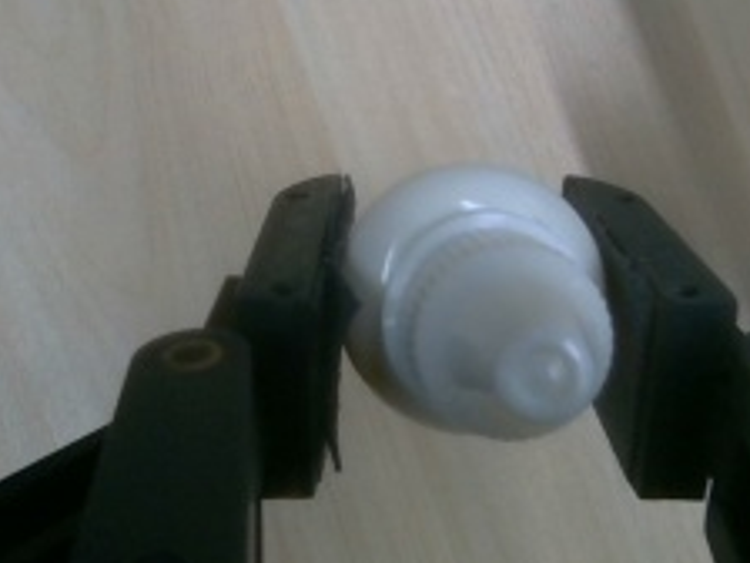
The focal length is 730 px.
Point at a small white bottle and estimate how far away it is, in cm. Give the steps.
Position in the image: (477, 296)
Endpoints: (357, 308), (605, 297)
Span in pixels = sqrt((605 - 357)^2 + (308 - 297)^2) = 248 px
Real span: about 2.7 cm
Depth = focal length * real span / span in pixels = 730 * 2.7 / 248 = 7.9 cm
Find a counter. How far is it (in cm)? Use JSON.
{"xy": [92, 35], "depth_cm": 15.1}
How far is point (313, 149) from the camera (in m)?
0.150
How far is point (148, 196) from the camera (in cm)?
14.9
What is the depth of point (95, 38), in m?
0.151
